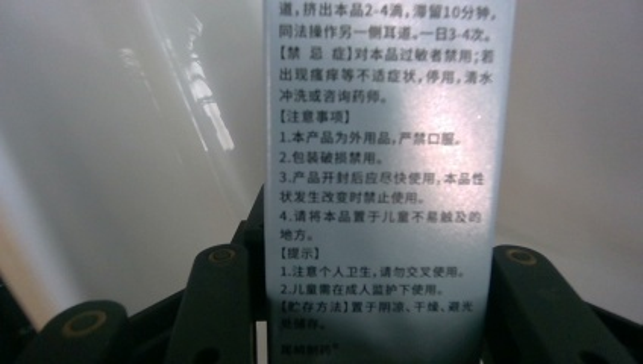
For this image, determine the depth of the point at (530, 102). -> 0.213 meters
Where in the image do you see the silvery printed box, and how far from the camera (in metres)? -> (387, 175), 0.063 meters
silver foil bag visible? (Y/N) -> N
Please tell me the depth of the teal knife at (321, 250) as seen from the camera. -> This image doesn't seem to have a teal knife in it.
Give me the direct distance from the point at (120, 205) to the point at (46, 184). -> 0.046 meters
